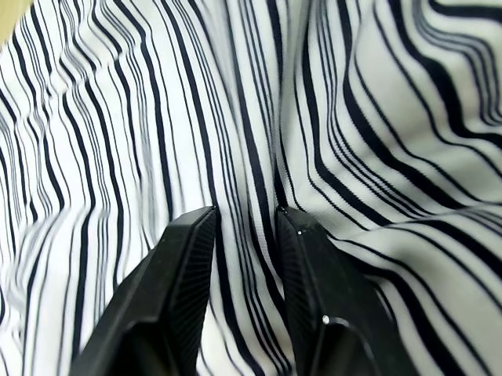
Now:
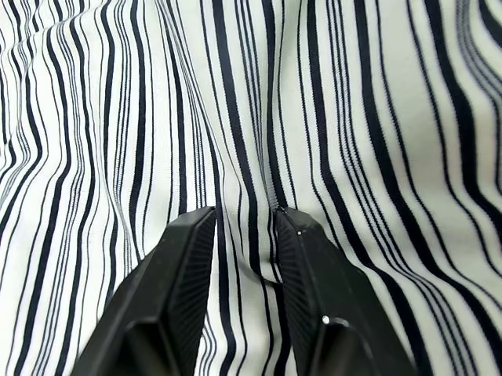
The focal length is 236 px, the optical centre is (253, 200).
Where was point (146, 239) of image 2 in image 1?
hidden
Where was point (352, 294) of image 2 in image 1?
on the gripper
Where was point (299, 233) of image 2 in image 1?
on the gripper
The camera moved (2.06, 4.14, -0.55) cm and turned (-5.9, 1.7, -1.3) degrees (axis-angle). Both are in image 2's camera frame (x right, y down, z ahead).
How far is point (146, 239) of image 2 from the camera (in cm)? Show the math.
In image 1: hidden, so can't triangulate
Depth ≈ 11.9 cm
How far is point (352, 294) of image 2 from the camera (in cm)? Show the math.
In image 1: it moves with the camera, so can't triangulate
Depth ≈ 5.7 cm
